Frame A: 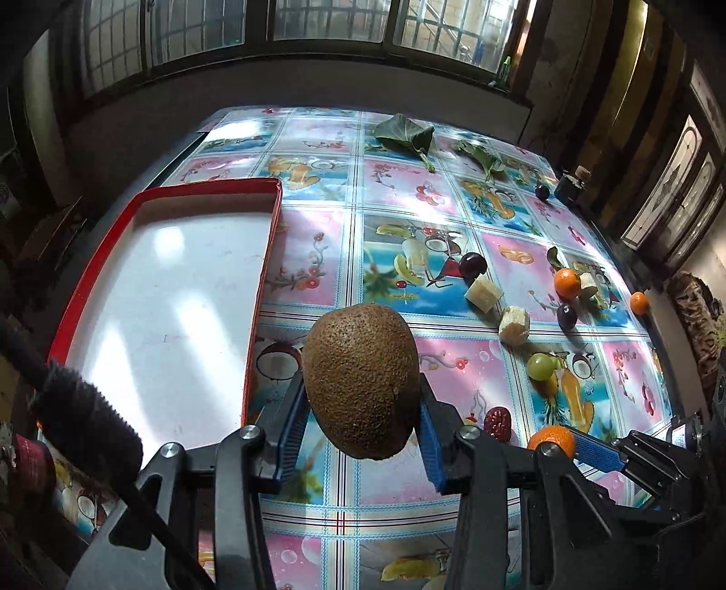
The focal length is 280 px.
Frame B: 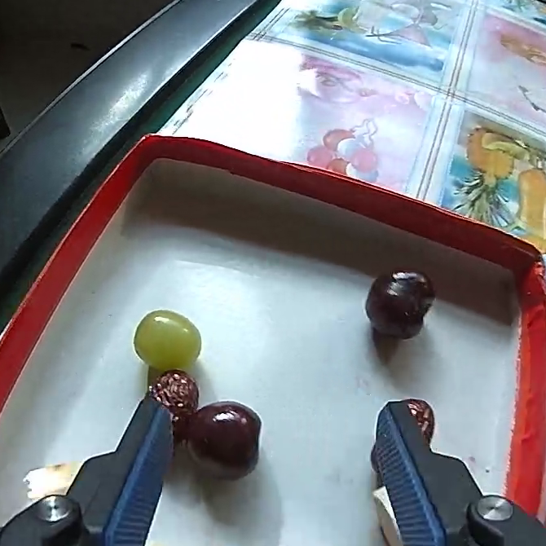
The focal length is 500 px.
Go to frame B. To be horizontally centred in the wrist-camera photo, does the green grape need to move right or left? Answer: right
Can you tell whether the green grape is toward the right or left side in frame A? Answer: right
